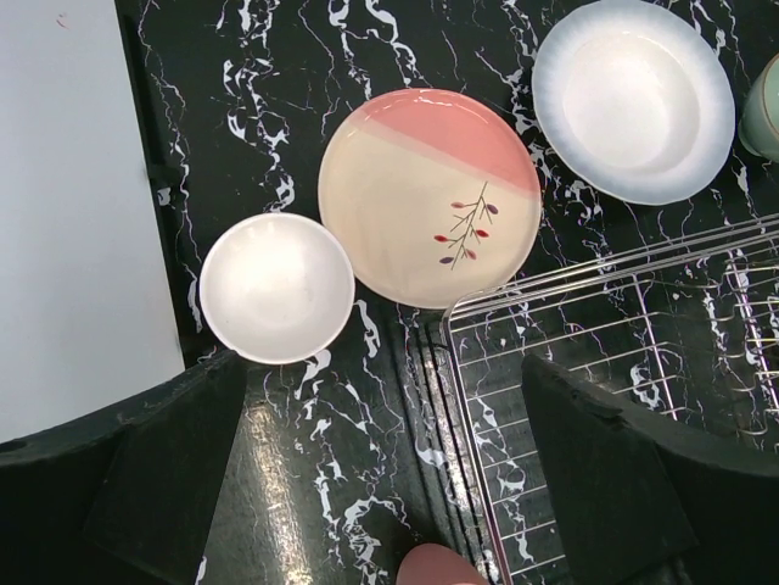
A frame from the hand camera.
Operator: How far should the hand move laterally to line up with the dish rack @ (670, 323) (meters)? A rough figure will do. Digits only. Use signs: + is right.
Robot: 0.28
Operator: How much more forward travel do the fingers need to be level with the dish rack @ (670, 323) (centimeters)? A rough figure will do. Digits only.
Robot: 20
